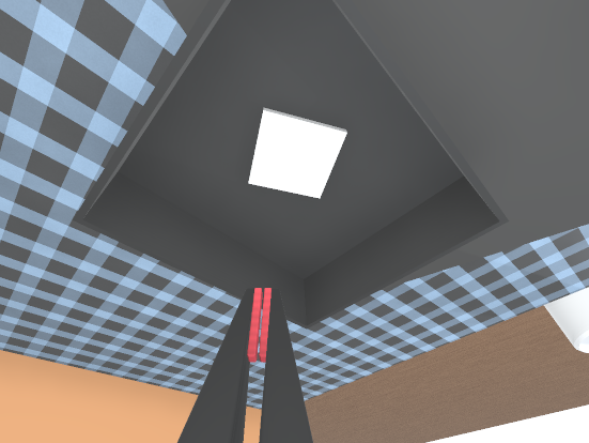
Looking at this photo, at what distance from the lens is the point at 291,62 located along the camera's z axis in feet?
0.460

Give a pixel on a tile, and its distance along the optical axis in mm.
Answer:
(294, 153), 167 mm

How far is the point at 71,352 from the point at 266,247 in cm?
28.0

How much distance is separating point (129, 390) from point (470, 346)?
7.524ft

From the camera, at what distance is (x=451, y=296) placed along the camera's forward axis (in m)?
0.278

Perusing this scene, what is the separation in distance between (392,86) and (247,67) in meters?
0.070

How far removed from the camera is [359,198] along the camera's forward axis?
19.4 cm

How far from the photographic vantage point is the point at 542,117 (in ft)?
0.536

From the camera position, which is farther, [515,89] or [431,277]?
[431,277]

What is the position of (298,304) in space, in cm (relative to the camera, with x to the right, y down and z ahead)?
(0.4, 6.3, 22.5)

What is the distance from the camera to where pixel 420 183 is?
0.187 meters

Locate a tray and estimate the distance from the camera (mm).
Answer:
(213, 139), 164 mm

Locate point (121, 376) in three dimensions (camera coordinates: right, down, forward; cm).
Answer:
(-21.9, 19.6, 37.7)

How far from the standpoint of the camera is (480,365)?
2270mm

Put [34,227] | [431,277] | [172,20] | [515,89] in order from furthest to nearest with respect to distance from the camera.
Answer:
[431,277]
[34,227]
[515,89]
[172,20]

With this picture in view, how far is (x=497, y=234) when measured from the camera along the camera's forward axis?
0.224 metres

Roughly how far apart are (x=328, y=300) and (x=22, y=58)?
0.211 meters

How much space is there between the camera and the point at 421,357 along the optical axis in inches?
84.48
